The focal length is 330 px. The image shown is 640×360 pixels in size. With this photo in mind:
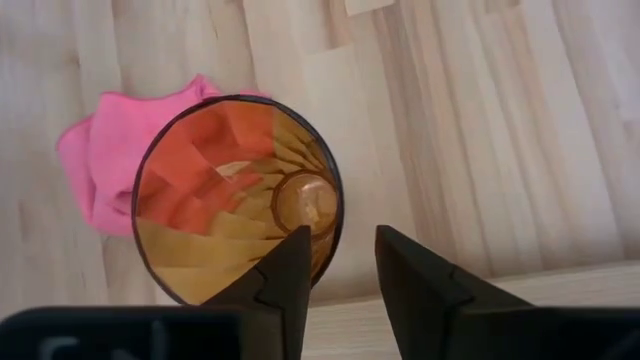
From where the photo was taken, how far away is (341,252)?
27.4 cm

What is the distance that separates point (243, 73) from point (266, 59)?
0.03 metres

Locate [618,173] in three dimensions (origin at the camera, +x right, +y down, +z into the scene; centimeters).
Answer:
(22.9, -0.7, 24.4)

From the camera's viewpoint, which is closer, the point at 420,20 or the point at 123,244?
the point at 420,20

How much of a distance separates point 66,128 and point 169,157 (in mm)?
278

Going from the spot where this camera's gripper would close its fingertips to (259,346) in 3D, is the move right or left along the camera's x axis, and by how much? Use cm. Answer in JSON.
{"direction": "left", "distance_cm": 1.8}

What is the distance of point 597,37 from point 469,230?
0.18 metres

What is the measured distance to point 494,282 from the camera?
0.710 feet

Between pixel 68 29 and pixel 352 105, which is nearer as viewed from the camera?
pixel 352 105

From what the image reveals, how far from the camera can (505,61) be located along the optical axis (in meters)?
0.26

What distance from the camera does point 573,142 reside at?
0.25m

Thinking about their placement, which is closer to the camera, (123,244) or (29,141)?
(123,244)

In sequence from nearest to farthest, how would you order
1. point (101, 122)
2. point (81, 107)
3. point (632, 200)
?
point (632, 200), point (101, 122), point (81, 107)

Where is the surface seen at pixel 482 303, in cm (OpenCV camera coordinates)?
(3.0, 2.2, 5.9)

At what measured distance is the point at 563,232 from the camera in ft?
0.81

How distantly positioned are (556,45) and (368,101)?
0.15 m

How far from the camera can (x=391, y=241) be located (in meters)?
0.09

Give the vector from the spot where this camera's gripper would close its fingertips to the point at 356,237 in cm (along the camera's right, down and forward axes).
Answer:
(2.2, 2.7, 16.3)

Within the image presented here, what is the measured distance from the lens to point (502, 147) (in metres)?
0.26

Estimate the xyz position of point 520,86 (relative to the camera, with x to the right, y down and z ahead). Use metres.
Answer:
(0.164, -0.078, 0.260)

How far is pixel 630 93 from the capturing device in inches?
9.71

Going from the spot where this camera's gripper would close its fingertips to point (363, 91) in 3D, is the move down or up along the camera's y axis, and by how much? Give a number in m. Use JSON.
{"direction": "up", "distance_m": 0.098}

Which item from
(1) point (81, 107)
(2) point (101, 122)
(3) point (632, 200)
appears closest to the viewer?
(3) point (632, 200)

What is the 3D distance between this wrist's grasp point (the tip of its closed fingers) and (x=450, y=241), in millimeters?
181

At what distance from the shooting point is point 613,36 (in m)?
0.25

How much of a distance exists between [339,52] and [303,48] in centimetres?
3.3

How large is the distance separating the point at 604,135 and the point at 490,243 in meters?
0.12
